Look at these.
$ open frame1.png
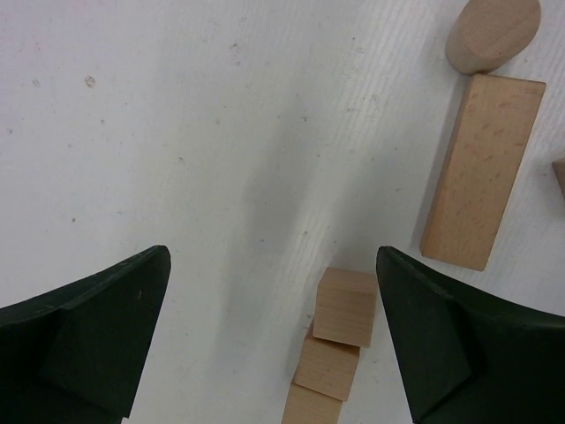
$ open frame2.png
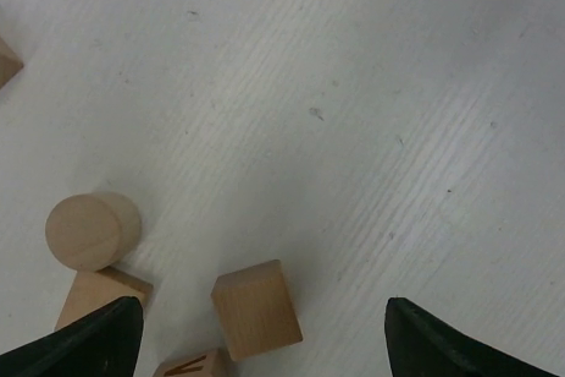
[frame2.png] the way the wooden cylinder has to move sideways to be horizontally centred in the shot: right.
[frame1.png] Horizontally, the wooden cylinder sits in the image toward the right.
